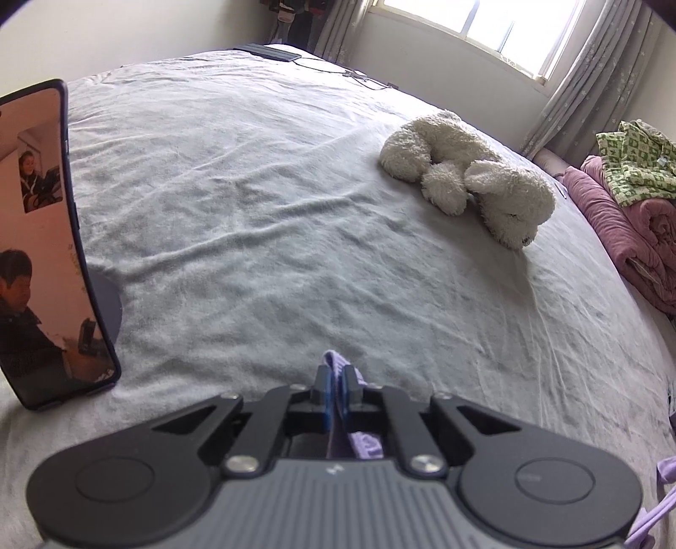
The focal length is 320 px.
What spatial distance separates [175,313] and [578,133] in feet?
8.693

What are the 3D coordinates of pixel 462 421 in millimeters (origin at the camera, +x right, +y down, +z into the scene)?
(34, 33, 75)

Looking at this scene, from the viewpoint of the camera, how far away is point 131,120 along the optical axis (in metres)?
0.341

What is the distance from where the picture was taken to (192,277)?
0.208 metres

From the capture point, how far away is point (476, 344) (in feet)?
0.842

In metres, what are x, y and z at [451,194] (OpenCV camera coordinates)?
(0.155, -0.135, 0.384)

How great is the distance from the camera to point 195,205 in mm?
260

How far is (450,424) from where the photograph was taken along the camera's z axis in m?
0.077

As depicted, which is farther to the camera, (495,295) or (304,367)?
(495,295)

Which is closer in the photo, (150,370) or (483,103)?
(150,370)

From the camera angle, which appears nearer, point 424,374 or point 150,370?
point 150,370

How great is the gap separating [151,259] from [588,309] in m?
0.593

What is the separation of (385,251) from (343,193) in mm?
96

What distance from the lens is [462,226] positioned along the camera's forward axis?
39.5cm

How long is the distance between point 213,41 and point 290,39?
2.139 ft

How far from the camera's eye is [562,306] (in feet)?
1.197

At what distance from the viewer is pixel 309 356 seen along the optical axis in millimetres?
197
